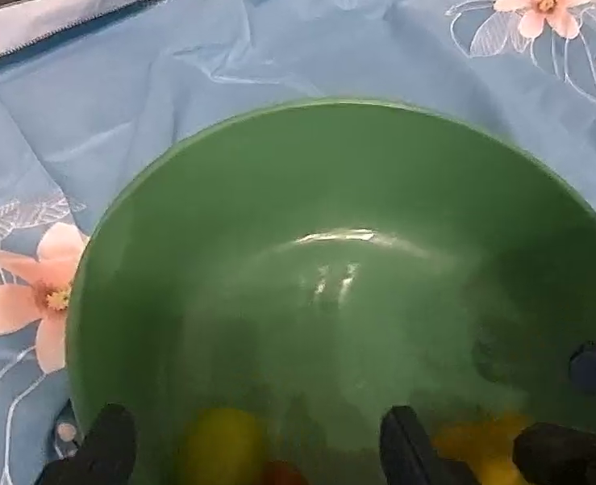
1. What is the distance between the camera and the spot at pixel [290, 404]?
It's 20.2 centimetres away.
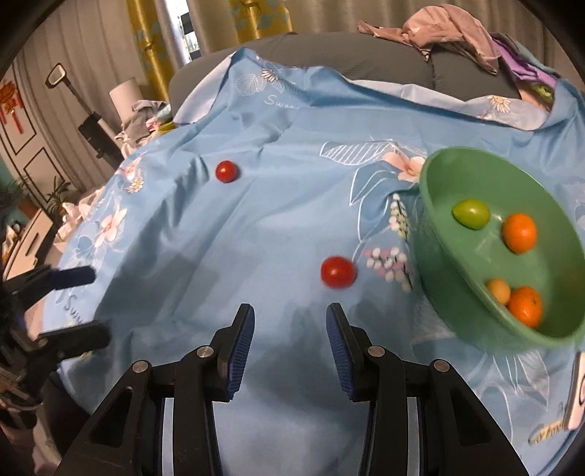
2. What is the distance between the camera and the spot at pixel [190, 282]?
It's 21.1 centimetres away.
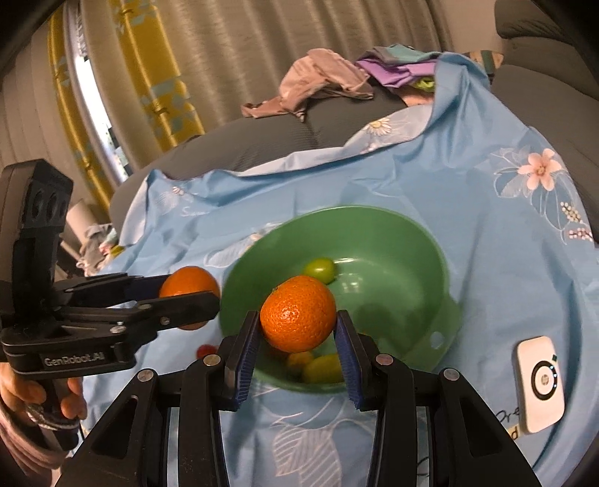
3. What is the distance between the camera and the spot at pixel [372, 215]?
It's 24.6 centimetres away.
